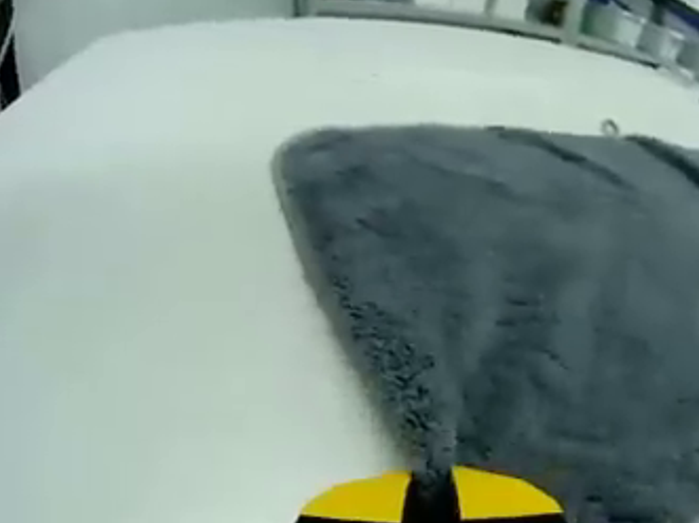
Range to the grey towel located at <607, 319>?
0.181 m

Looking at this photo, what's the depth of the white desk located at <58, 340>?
0.155 m

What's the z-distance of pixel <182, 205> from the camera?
0.241 m

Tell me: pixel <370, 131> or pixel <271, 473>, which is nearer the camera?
Pixel <271, 473>

